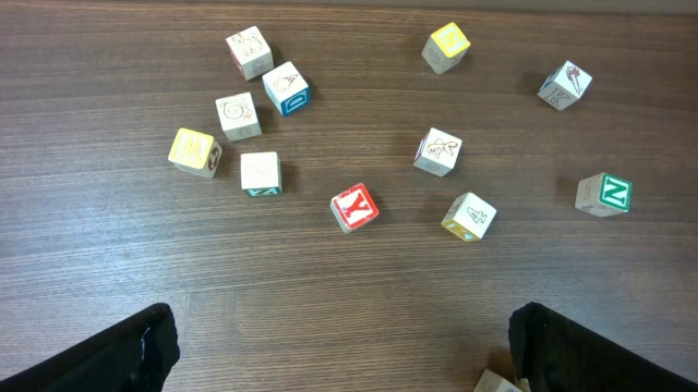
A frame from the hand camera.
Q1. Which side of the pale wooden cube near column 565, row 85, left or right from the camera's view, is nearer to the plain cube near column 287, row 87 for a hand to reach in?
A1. left

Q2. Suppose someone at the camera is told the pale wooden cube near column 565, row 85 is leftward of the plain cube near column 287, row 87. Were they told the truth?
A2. no

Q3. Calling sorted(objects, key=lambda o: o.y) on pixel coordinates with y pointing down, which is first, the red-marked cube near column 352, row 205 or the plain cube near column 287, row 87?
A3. the plain cube

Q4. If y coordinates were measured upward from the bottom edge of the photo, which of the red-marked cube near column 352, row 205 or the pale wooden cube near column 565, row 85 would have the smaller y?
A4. the red-marked cube

